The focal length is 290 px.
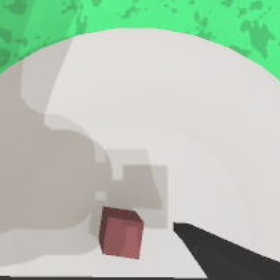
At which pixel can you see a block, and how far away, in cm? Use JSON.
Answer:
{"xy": [120, 232], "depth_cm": 15.9}

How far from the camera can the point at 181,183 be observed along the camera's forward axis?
18.6 cm

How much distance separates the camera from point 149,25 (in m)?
0.179

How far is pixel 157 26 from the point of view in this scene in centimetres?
18.0

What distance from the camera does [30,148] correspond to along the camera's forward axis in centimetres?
15.9

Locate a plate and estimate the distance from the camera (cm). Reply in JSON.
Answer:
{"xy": [143, 157], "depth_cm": 17.9}

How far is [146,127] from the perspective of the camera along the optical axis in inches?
7.03

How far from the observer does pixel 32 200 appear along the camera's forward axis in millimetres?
164

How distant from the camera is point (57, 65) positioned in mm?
150

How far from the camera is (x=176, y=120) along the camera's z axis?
18.1 cm
